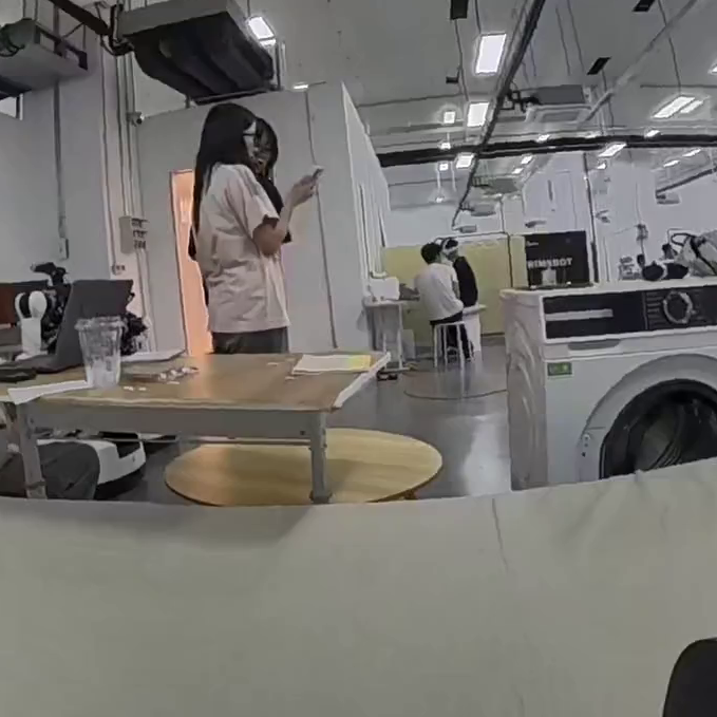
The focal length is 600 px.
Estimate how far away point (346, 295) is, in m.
6.075
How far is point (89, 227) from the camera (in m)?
5.643
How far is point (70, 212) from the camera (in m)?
5.671
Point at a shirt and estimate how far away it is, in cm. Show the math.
Location: (245, 281)
Opposite edges: (232, 165), (244, 331)
Span in pixels = √((244 - 232)² + (331 - 165)²) = 166 px
Actual span ≈ 65.8 cm
Distance = focal length · actual span / span in pixels = 600 · 65.8 / 166 = 237.8 cm
